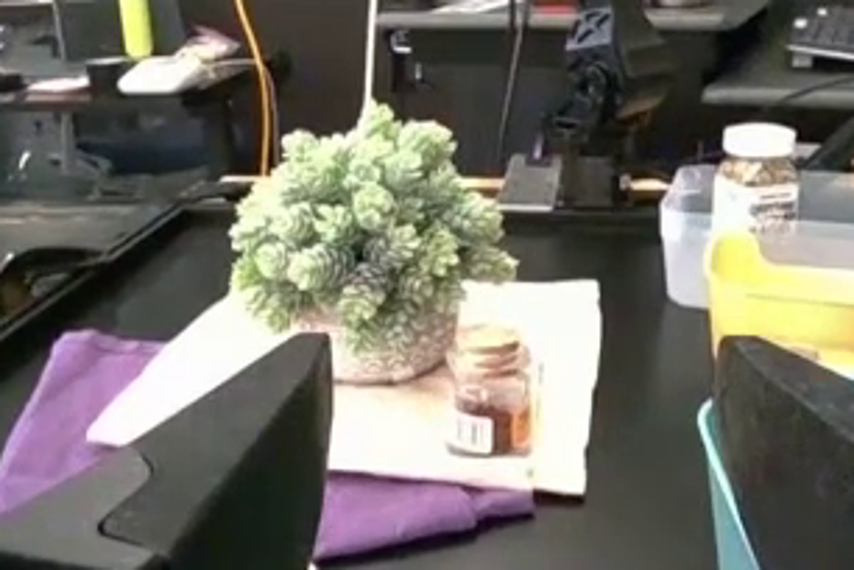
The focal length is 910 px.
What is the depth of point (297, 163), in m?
0.483
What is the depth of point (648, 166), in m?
0.868
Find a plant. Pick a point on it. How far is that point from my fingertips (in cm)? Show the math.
Where the fingertips would meet: at (502, 381), depth ≈ 11.0 cm
Plant: at (364, 236), depth ≈ 44.1 cm
Ahead = object depth - fingertip depth = 44.1 - 11.0 = 33.1 cm
Right of the fingertips ≈ -3.7 cm
Down from the fingertips ≈ -1.3 cm
Total distance = √(ahead² + right² + down²) = √(33.1² + (-3.7)² + (-1.3)²) = 33.3 cm
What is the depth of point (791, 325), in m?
0.465
